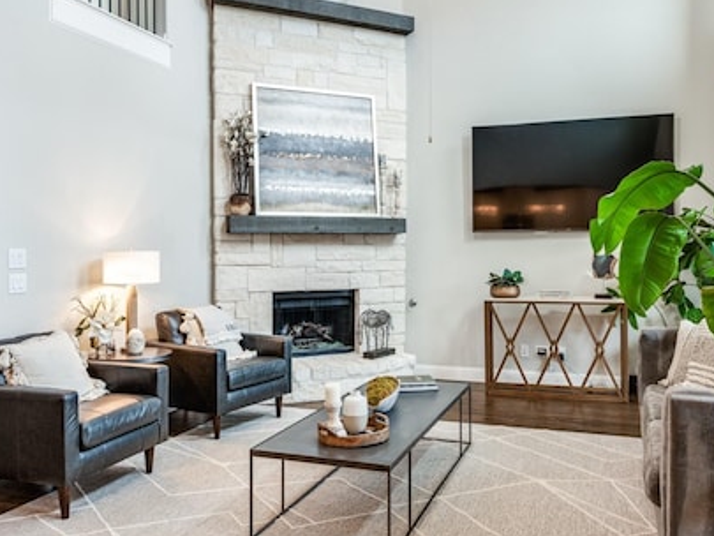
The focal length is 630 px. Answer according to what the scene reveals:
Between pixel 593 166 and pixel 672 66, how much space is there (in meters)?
1.11

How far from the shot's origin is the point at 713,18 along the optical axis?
211 inches

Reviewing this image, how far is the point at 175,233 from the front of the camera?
5.27 meters

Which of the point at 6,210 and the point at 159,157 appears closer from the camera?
the point at 6,210

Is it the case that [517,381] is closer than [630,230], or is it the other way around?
[630,230]

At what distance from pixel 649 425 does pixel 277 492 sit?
6.14 ft

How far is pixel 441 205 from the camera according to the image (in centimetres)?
627

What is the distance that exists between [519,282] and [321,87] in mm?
2602

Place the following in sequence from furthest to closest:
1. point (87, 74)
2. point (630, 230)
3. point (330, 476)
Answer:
point (87, 74) → point (330, 476) → point (630, 230)

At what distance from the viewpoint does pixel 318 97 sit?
19.4ft

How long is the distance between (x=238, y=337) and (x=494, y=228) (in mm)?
2632

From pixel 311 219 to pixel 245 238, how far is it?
0.61m

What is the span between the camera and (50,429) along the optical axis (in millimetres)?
3028

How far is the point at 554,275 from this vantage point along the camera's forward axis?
19.2 feet

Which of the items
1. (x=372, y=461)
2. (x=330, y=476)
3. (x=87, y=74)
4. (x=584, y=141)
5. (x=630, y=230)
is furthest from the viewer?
(x=584, y=141)

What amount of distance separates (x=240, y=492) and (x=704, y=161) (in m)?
4.71

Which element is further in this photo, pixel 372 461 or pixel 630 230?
pixel 372 461

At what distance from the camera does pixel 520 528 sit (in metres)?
2.83

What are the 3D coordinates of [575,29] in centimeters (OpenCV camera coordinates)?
(204, -223, 579)

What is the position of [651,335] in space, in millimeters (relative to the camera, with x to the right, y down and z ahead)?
(1737, 400, 3633)

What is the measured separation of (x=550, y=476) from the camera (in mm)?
3470

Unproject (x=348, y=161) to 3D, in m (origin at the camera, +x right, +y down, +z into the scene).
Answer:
(-0.08, -1.01, 5.99)

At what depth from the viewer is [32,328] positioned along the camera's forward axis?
3.99 meters
